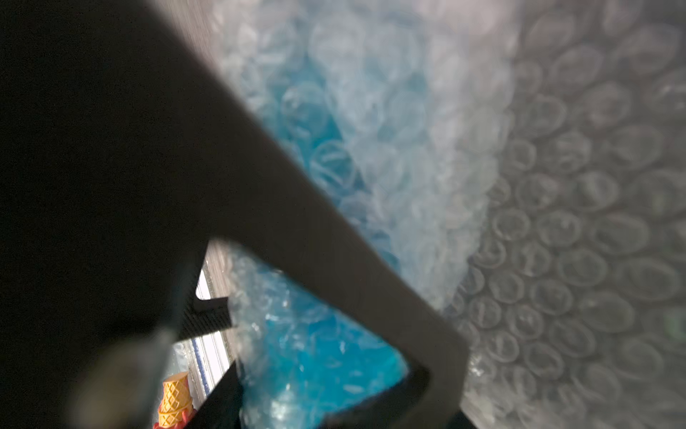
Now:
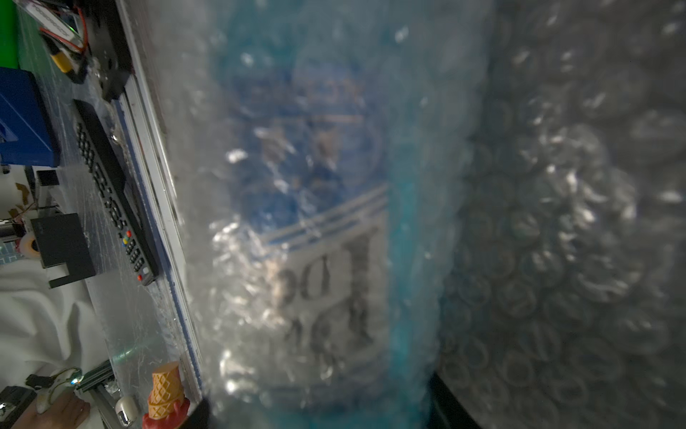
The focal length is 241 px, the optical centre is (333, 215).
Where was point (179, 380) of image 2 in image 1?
[187, 390]
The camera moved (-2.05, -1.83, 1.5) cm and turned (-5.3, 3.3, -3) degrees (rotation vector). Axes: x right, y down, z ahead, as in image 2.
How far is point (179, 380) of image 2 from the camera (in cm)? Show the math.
In image 1: (187, 390)
Lens distortion: small, but non-square pixels can throw off triangulation
Depth: about 25.3 cm
